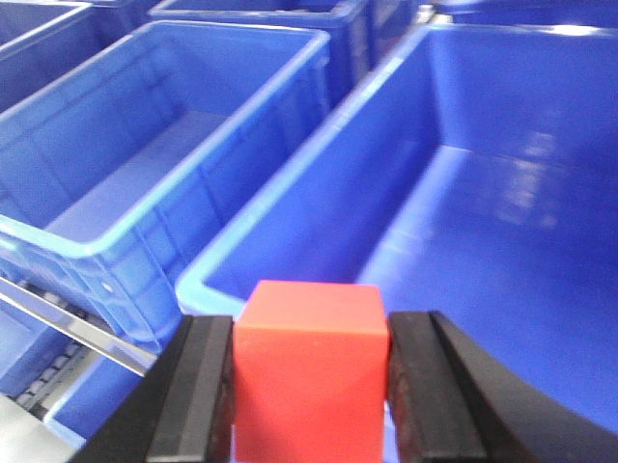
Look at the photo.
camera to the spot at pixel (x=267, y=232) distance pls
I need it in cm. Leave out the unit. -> 39.4
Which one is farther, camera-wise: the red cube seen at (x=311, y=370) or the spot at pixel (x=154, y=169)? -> spot at pixel (x=154, y=169)
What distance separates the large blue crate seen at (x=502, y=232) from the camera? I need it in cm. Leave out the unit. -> 54.1
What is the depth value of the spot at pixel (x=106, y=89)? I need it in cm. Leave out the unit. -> 70.0
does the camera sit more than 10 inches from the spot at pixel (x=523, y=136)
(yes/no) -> Yes
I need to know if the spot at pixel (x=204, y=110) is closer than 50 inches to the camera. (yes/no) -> Yes
